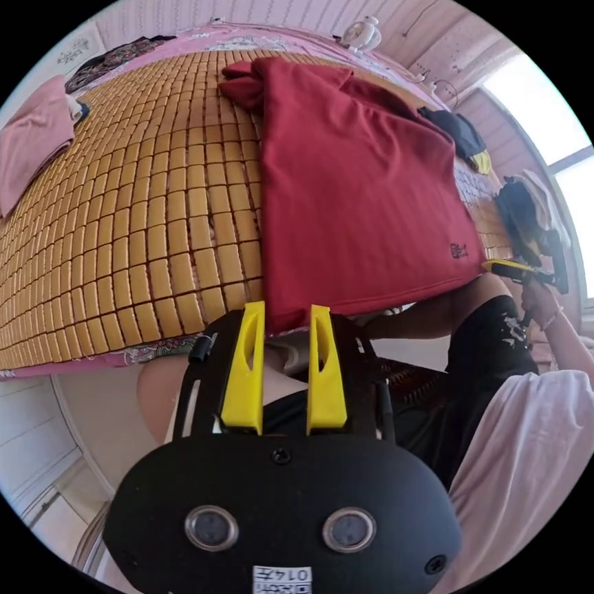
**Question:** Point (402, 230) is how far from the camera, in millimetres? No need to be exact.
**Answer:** Approximately 249mm

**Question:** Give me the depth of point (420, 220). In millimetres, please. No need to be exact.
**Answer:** Approximately 265mm

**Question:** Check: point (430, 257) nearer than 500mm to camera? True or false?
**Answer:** True

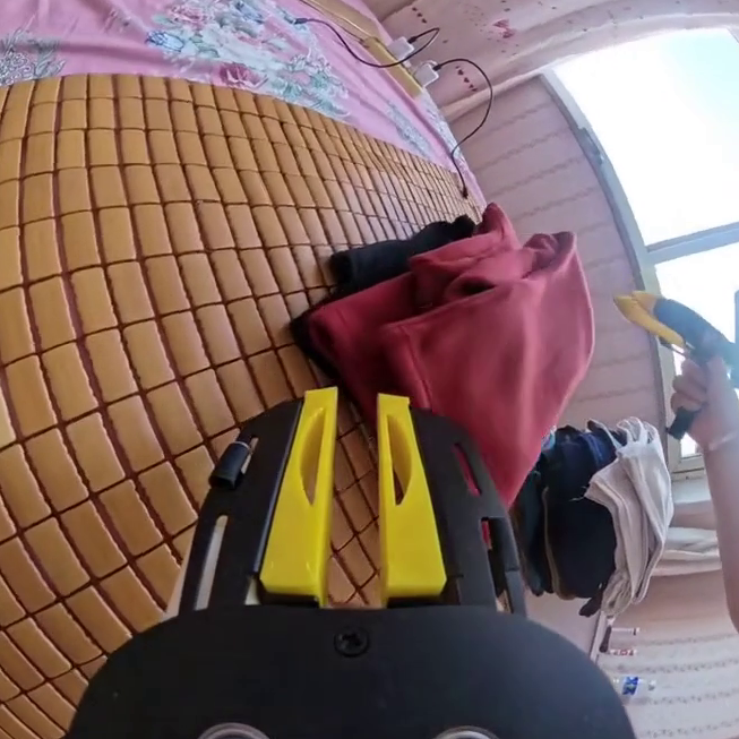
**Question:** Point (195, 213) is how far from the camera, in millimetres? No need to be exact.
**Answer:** Approximately 232mm

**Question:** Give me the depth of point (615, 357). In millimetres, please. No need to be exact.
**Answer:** Approximately 1120mm

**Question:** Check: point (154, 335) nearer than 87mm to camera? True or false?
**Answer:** False

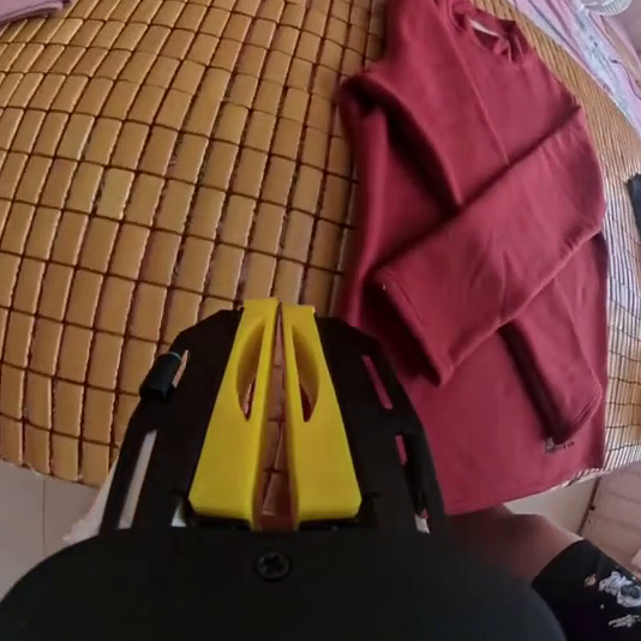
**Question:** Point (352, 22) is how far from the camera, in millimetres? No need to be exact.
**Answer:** Approximately 286mm

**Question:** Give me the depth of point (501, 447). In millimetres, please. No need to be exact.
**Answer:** Approximately 332mm

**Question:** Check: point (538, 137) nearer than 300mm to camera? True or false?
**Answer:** False

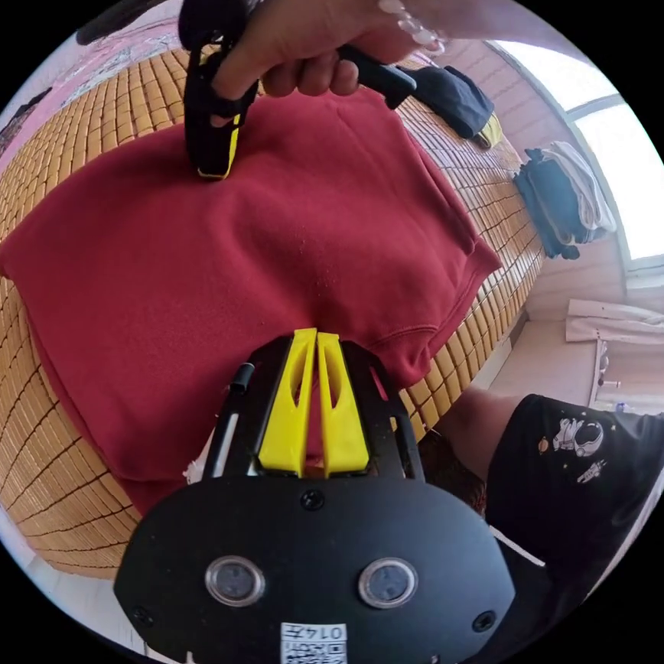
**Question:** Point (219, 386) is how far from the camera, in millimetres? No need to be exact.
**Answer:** Approximately 126mm

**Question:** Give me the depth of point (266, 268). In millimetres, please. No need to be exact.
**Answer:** Approximately 140mm

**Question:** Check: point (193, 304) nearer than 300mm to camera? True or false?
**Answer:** True

